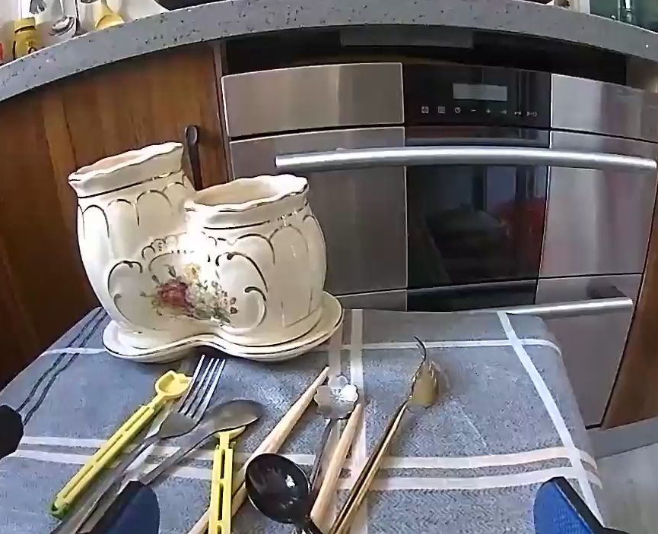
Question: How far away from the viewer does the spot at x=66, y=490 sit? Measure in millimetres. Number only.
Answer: 208

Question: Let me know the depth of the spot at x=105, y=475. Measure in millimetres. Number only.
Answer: 226

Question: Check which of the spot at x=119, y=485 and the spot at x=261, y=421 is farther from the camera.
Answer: spot at x=261, y=421

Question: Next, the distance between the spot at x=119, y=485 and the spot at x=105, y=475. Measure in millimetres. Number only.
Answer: 13

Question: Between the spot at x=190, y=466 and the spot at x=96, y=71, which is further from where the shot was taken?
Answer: spot at x=96, y=71

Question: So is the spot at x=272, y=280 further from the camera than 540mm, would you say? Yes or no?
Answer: no

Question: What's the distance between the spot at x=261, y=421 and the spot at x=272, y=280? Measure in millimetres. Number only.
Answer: 85

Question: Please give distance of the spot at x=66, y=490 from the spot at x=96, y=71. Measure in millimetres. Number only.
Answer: 451

